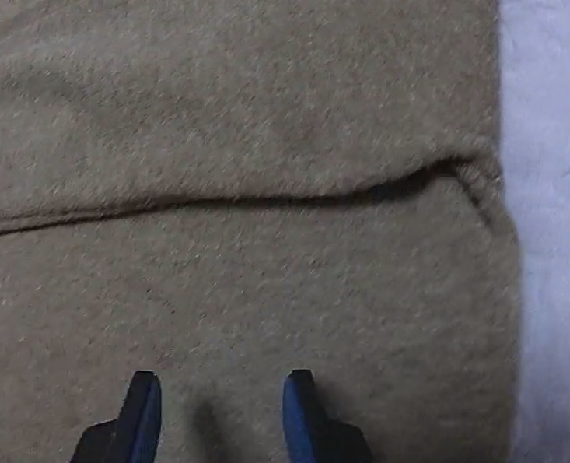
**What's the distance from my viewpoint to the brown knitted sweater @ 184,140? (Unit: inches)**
roughly 6.5 inches

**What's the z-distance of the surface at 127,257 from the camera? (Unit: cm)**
roughly 16.4 centimeters

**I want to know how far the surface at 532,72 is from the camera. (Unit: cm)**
roughly 14.5 centimeters

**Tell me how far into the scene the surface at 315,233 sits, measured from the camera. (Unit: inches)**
roughly 5.8 inches

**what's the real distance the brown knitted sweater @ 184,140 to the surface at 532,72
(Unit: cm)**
roughly 12.6 centimeters

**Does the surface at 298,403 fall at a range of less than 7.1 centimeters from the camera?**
nope

